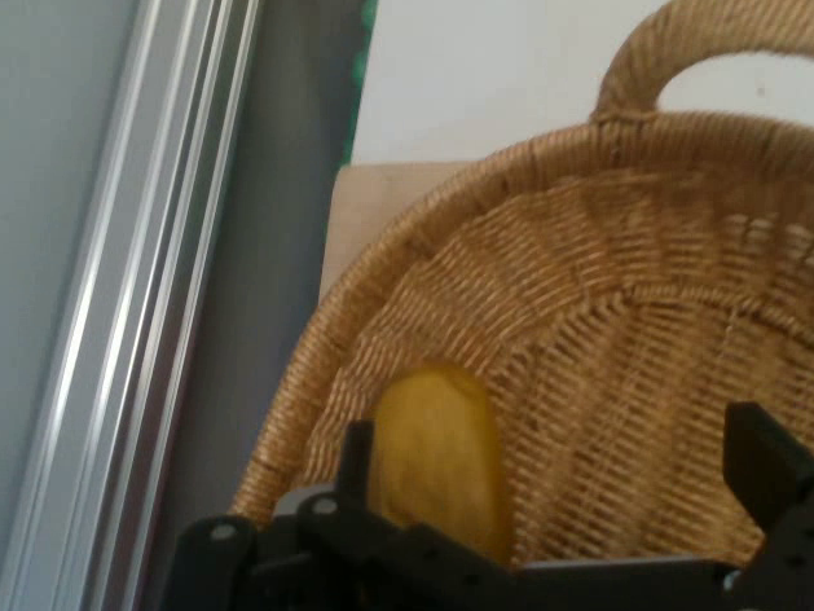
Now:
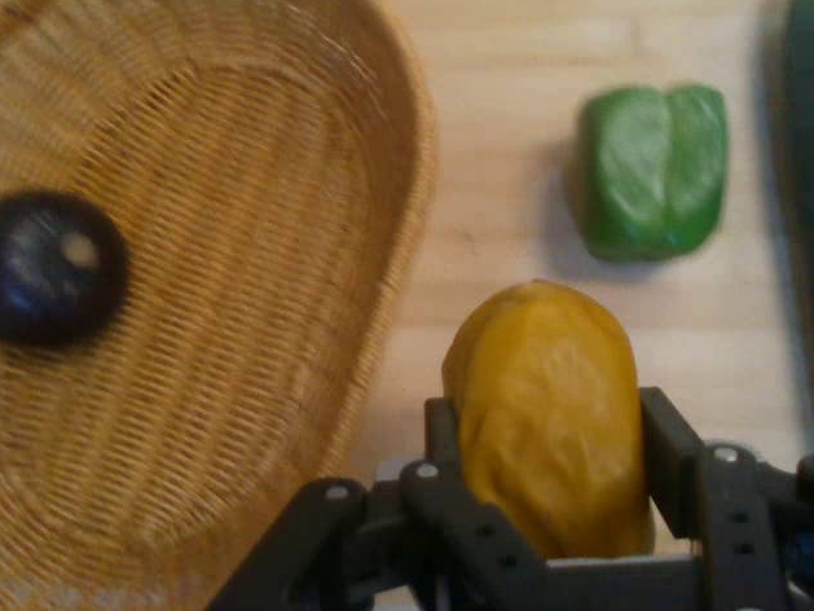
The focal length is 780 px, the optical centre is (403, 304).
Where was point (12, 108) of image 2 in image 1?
[390, 360]
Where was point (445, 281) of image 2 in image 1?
out of view
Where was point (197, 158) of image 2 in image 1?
[635, 438]
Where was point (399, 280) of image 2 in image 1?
out of view
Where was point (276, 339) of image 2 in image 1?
out of view
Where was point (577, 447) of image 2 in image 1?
out of view
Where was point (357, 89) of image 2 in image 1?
out of view
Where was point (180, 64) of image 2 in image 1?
[606, 297]
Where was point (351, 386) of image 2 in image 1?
out of view
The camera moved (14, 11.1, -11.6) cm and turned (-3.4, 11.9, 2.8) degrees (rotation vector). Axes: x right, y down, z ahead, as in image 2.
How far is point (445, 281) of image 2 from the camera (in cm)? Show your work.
Same point in image 1: out of view, so can't triangulate
Depth by eye ~ 40.1 cm
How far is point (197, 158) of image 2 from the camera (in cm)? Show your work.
Same point in image 1: (635, 438)
Lens distortion: small
Corrected for the turn = (635, 438) rotated by (3.4, -11.9, -2.8) degrees = (470, 379)
Parallax in x = 470 - 197 = 273 px
Pixels from centre = 470 - 403 = 67 px
Depth = (focal length * move right - pixels from centre * move ahead) / parallax = (780 * 14 - 67 * (-11.6)) / 273 = (10920 - (-777.2)) / 273 = 11697.2 / 273 = 42.8 cm
